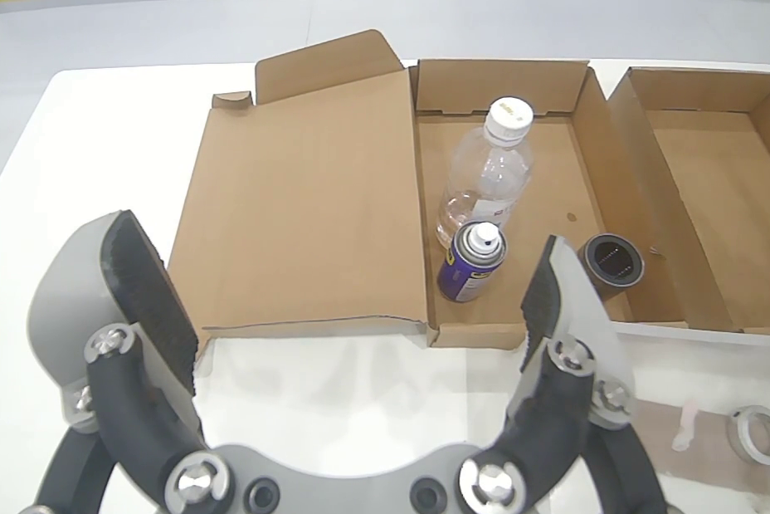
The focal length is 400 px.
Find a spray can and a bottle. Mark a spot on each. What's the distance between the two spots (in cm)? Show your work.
Spray can: pixel (475, 252), depth ≈ 31.2 cm
Bottle: pixel (490, 170), depth ≈ 30.3 cm
Difference across the image ≈ 6.4 cm
Depth difference = 31.2 - 30.3 = 0.9 cm
Total distance = √(difference across the image² + depth difference²) = √(6.4² + 0.9²) = 6.5 cm
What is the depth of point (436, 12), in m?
1.950
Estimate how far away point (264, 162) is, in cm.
47.0
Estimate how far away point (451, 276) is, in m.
0.359
